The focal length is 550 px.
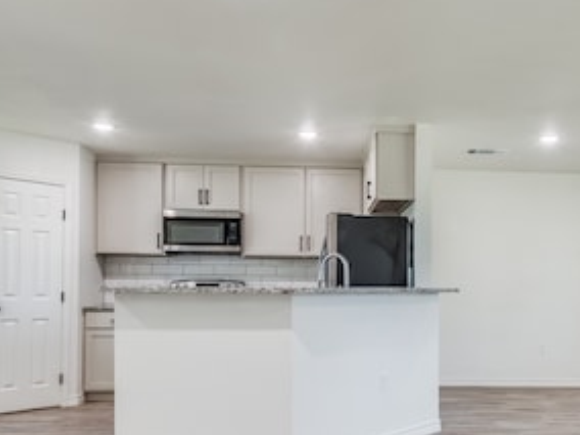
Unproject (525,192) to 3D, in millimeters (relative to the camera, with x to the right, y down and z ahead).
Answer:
(2756, -278, 6055)

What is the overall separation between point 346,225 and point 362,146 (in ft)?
3.67

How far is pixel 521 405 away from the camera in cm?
476

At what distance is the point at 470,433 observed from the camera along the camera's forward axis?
3.85 m

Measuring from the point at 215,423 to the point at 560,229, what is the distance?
468cm

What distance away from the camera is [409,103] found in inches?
157

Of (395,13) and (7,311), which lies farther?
(7,311)

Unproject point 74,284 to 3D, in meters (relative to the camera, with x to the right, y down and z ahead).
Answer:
(-1.98, 0.68, 5.54)

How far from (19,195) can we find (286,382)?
344cm

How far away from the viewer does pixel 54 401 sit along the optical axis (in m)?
5.30

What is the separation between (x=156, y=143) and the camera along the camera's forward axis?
18.2 ft

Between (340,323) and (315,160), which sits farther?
(315,160)

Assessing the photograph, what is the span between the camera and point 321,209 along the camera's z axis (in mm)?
5974

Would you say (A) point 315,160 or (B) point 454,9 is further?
(A) point 315,160

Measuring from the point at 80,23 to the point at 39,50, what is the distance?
523mm

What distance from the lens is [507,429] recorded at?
12.8ft

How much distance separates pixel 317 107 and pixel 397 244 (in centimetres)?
123

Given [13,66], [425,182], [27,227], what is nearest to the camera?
[13,66]

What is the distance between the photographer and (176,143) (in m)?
5.49

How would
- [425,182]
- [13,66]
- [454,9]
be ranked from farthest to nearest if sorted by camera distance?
1. [425,182]
2. [13,66]
3. [454,9]

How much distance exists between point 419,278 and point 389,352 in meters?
0.81

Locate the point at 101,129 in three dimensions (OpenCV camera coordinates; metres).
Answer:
(-1.55, -0.70, 5.15)

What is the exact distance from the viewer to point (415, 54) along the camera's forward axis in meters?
3.15
